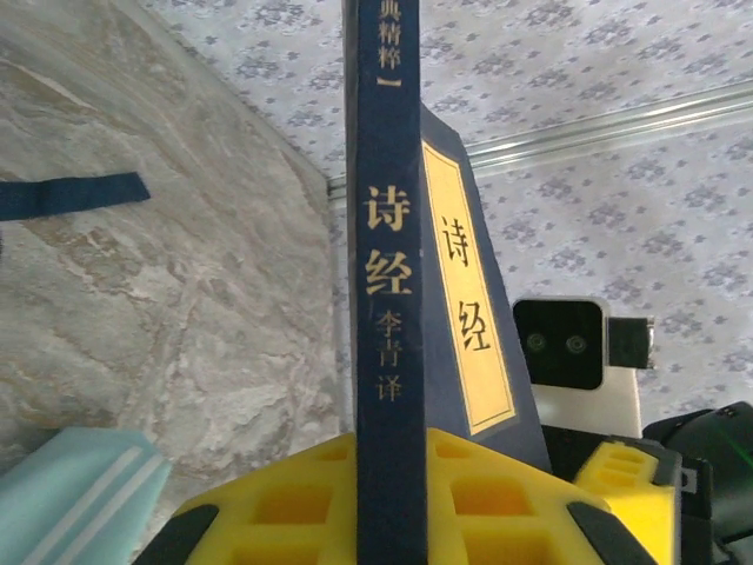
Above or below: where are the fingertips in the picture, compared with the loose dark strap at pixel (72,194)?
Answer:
below
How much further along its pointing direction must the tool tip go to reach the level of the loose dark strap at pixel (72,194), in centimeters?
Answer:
24.7 cm
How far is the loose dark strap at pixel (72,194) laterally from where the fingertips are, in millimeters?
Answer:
220 mm left
